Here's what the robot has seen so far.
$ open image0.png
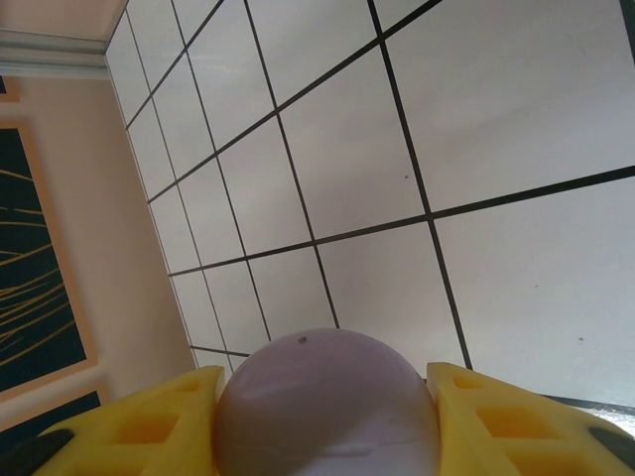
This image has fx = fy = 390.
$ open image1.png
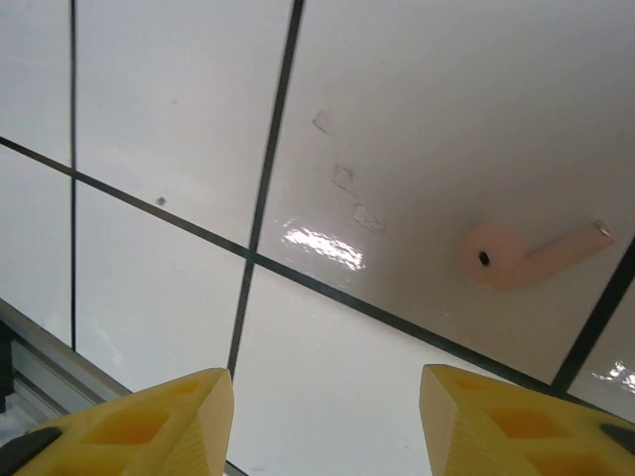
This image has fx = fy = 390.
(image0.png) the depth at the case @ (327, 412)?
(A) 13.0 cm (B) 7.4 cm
B
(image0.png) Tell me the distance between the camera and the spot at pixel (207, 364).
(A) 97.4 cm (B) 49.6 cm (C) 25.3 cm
B
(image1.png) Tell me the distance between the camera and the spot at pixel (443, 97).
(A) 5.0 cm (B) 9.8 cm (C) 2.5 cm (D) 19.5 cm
B
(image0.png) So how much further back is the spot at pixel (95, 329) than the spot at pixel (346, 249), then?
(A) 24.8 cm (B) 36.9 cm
A
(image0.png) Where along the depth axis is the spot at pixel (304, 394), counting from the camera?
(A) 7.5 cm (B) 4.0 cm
A
